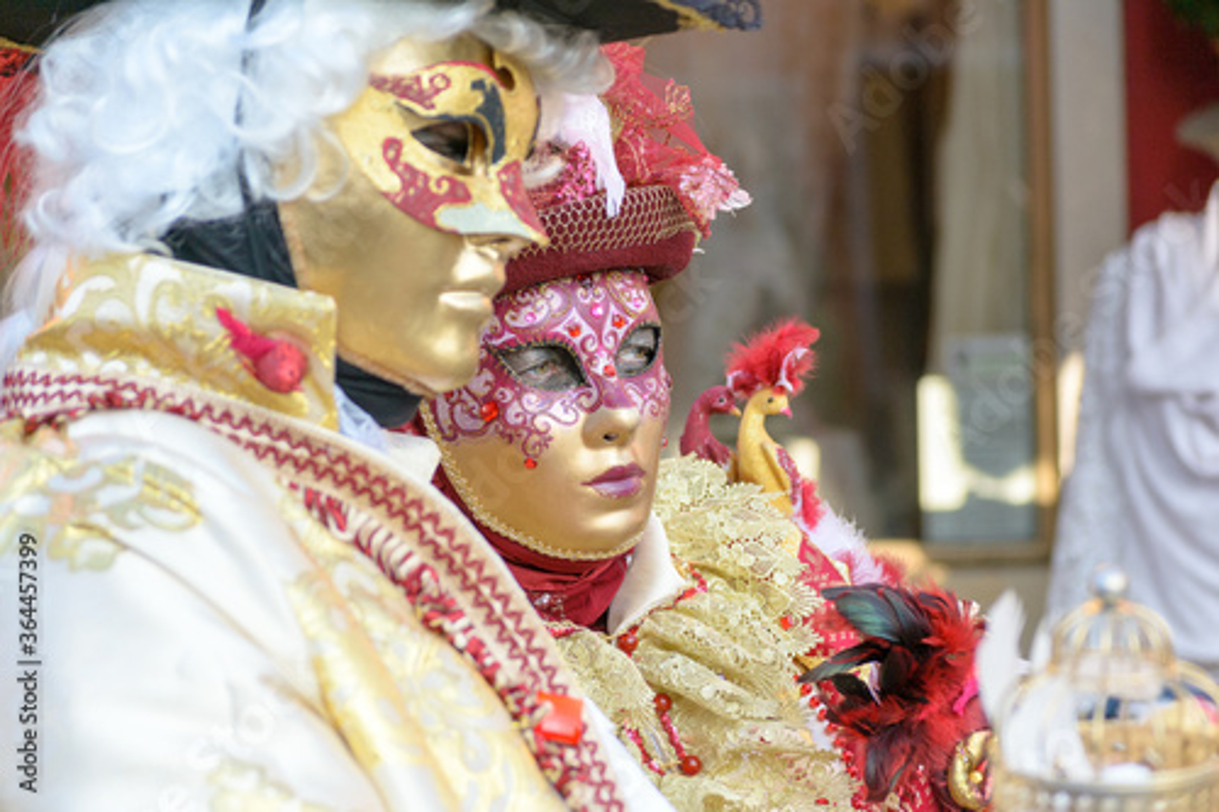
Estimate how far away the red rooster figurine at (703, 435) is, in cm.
346.7
